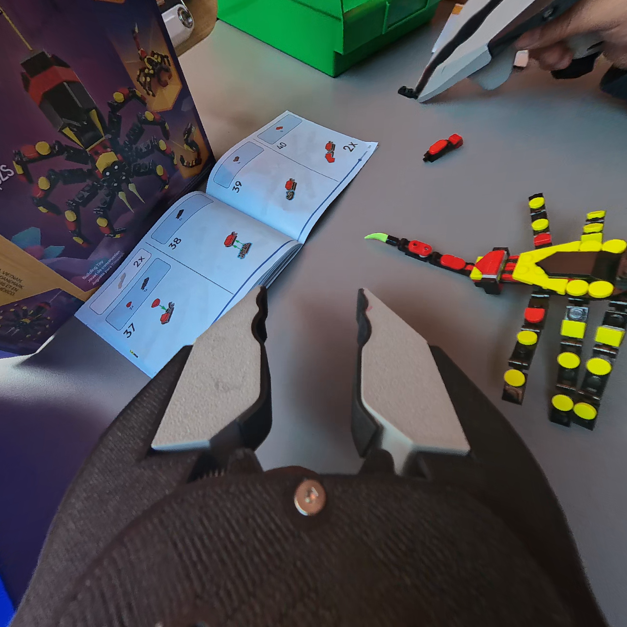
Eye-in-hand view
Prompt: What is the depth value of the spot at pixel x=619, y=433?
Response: 14.3 centimeters

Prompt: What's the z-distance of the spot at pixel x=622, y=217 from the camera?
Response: 20.2 centimeters

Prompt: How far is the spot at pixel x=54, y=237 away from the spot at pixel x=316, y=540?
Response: 20.2 centimeters

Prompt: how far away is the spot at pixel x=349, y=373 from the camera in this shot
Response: 16.2 centimeters

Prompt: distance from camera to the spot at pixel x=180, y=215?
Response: 20.1 centimeters

